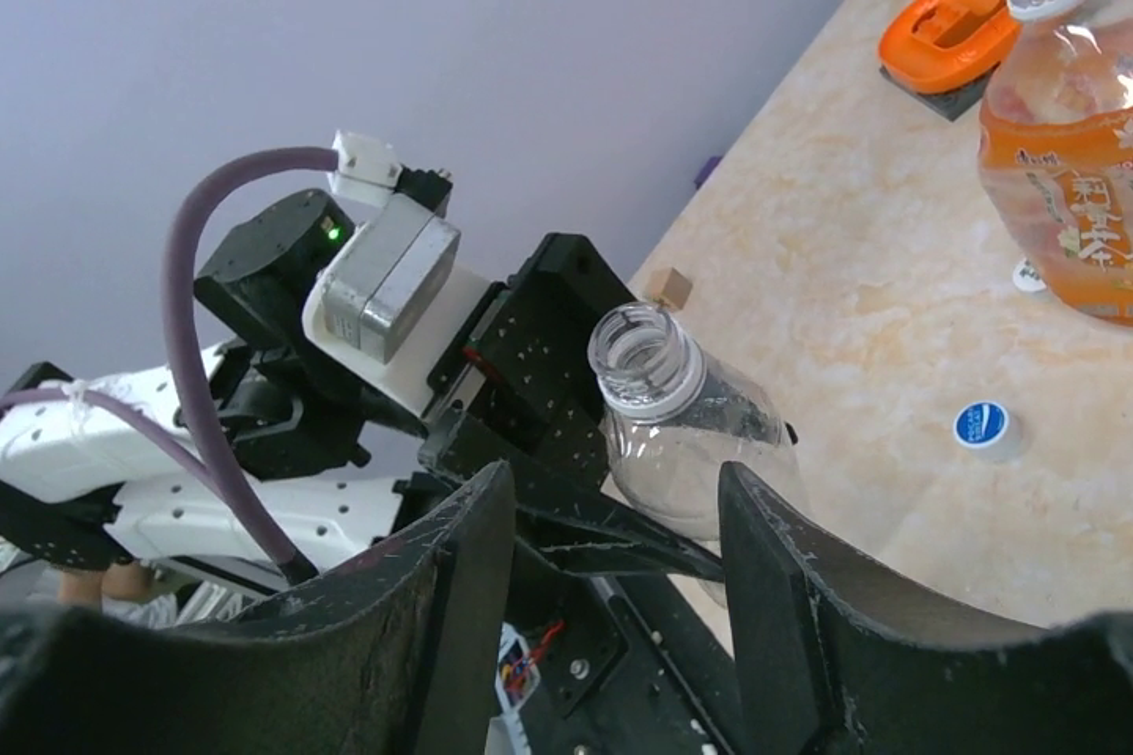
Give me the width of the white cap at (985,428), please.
About 34 mm
